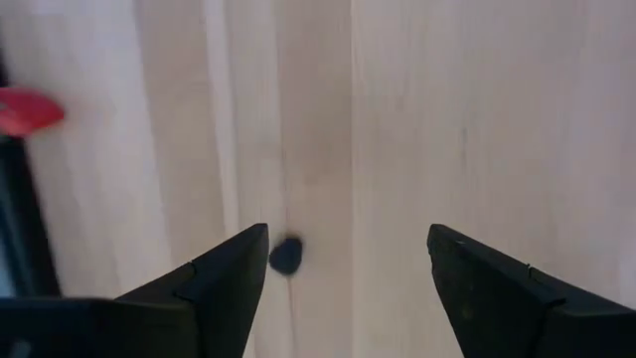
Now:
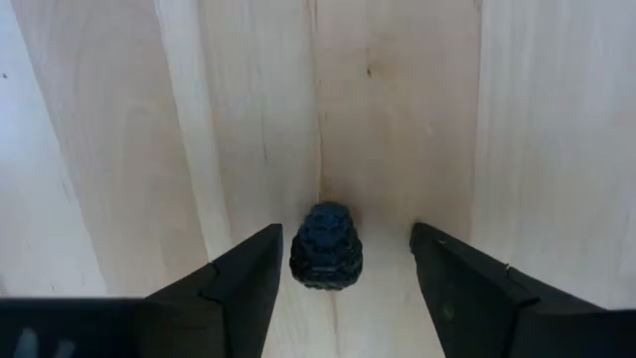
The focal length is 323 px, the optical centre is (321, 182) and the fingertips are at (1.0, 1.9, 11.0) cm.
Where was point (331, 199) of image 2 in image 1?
[293, 237]
